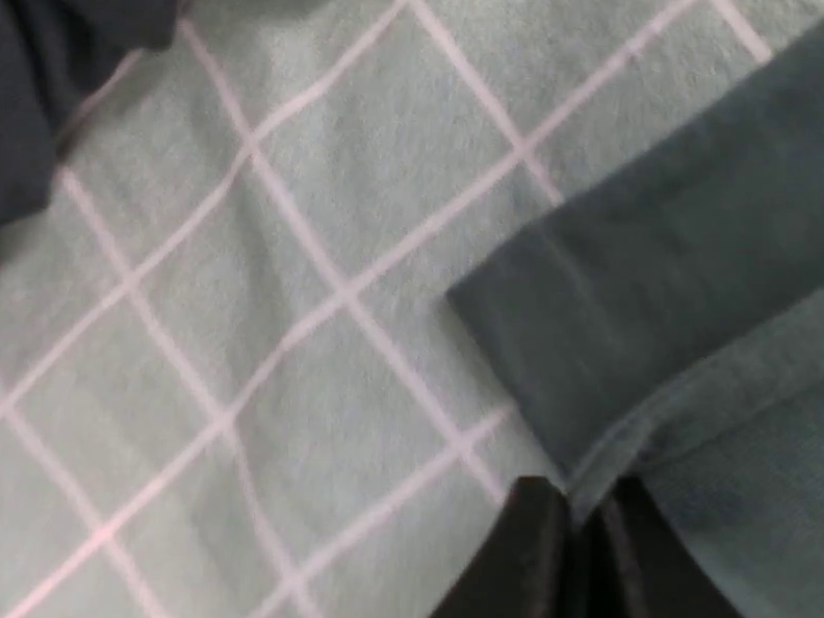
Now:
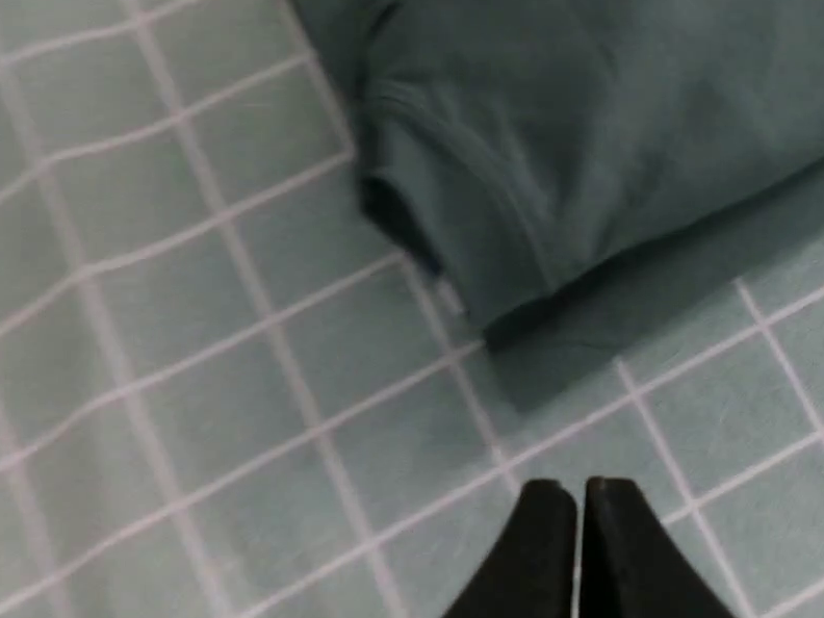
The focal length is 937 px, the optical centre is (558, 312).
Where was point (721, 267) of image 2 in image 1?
out of view
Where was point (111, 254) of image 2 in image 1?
out of view
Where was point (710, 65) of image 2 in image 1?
out of view
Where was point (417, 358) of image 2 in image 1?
out of view
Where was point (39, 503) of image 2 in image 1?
out of view
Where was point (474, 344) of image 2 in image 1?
out of view
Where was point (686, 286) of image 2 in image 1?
out of view
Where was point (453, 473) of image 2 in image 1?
out of view
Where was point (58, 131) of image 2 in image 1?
out of view
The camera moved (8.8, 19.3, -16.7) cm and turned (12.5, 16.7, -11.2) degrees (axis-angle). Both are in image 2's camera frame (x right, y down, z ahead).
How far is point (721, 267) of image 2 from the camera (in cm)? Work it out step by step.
In image 1: out of view, so can't triangulate
Depth: about 30.2 cm
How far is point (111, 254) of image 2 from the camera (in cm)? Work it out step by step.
In image 1: out of view, so can't triangulate
Depth: about 31.5 cm
